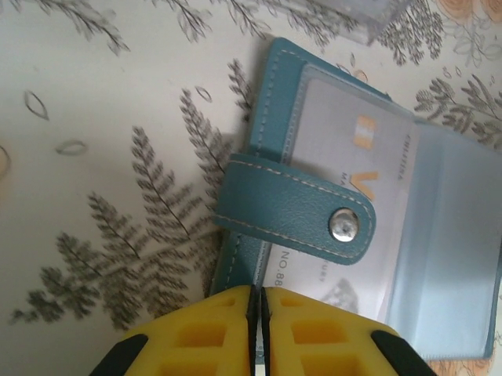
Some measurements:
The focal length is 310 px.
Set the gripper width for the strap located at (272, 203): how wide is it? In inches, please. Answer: 0.8 inches
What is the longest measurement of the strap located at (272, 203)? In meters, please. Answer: 0.047 meters
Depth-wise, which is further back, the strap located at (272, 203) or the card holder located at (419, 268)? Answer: The card holder
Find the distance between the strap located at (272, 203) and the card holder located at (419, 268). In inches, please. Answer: 3.1 inches
